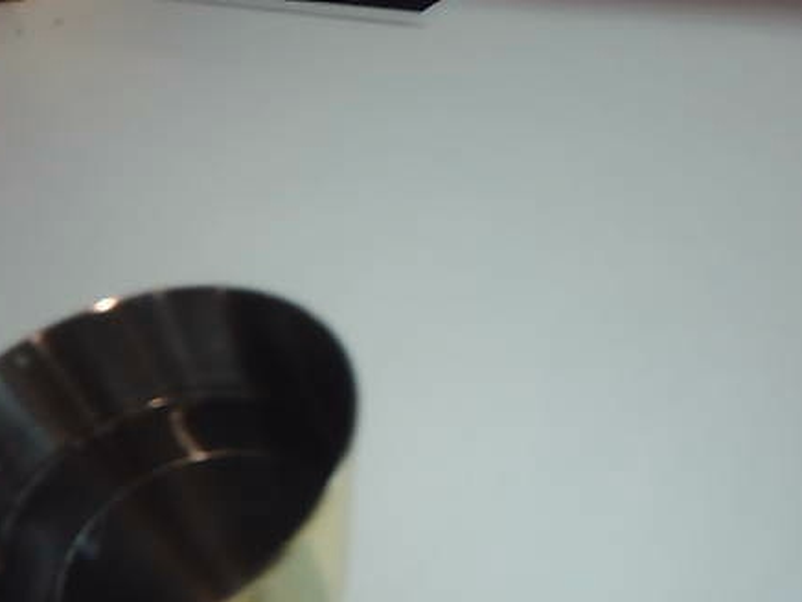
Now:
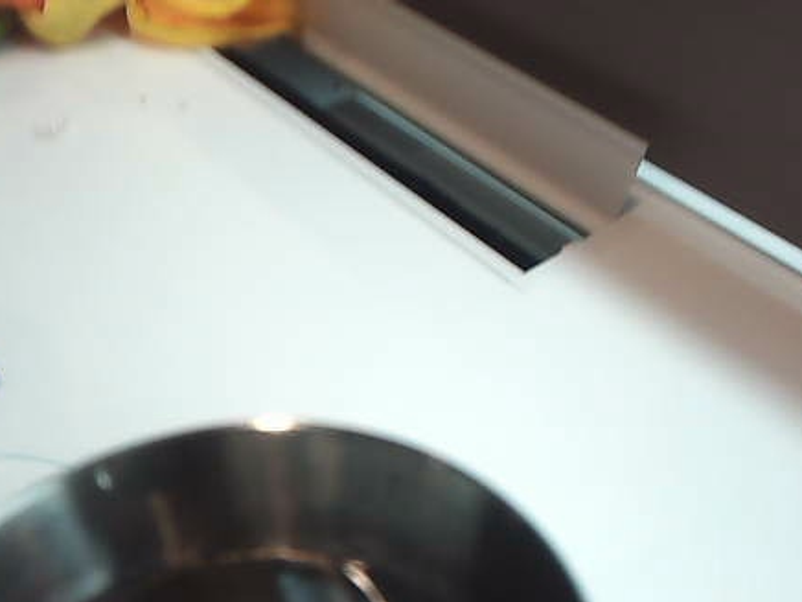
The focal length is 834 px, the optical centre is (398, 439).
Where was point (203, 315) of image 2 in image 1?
[78, 145]
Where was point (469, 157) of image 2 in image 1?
out of view
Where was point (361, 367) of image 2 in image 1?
[248, 129]
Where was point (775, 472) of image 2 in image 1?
[742, 61]
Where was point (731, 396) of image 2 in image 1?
[674, 24]
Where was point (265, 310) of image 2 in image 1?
[143, 122]
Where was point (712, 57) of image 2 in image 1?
out of view
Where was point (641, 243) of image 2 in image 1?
out of view
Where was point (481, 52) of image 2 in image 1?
out of view
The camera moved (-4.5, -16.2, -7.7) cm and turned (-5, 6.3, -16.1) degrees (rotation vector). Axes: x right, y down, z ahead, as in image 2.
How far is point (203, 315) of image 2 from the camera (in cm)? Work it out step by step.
Same point in image 1: (78, 145)
Lens distortion: small
Corrected for the turn = (78, 145) rotated by (5, -6.3, 16.1) degrees = (68, -53)
Shift in y = -53 − 315 = -368 px
Pixels from centre = -53 − 439 = -492 px
Depth = (focal length × move down − pixels from centre × move ahead) ÷ shift = (834 × (-16.2) − (-492) × (-7.7)) ÷ (-368) = (-13510.8 − 3788.4) ÷ (-368) = -17299.2 ÷ (-368) = 47.0 cm
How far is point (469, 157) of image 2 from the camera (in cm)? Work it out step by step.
Same point in image 1: out of view, so can't triangulate
Depth ≈ 59.2 cm
